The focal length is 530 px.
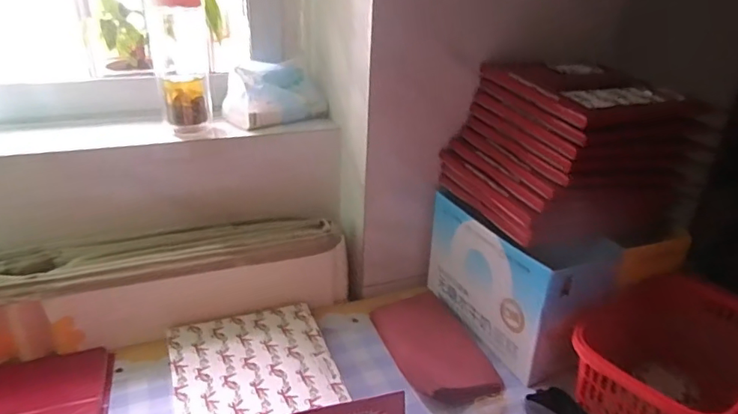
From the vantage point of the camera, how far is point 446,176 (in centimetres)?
71.6

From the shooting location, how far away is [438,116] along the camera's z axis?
28.57 inches

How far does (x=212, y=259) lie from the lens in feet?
2.197

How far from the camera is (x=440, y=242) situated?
2.440 ft

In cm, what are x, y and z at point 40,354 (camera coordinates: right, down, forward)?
(-39.7, 17.8, 63.0)

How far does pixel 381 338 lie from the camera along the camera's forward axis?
0.691 meters

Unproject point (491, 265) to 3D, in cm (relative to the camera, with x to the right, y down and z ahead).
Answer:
(14.7, 7.1, 63.5)

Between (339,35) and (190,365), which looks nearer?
(190,365)

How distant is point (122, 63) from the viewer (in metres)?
0.910

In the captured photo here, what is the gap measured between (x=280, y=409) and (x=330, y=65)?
468mm

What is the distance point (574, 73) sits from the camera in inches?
26.80

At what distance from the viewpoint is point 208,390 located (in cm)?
56.6

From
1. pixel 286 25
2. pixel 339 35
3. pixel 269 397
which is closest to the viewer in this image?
pixel 269 397

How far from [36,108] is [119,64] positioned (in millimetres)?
154

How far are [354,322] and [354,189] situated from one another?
0.611ft

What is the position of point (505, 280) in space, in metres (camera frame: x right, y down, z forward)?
(0.161, 0.087, 0.620)

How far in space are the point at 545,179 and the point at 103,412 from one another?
54.1cm

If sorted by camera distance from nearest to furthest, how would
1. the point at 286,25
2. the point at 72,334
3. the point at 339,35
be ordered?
the point at 72,334, the point at 339,35, the point at 286,25

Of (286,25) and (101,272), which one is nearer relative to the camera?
(101,272)

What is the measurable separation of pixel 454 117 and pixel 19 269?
1.910 ft

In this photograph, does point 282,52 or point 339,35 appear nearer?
point 339,35

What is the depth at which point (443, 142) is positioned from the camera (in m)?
0.738

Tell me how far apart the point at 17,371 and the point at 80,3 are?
0.652 metres
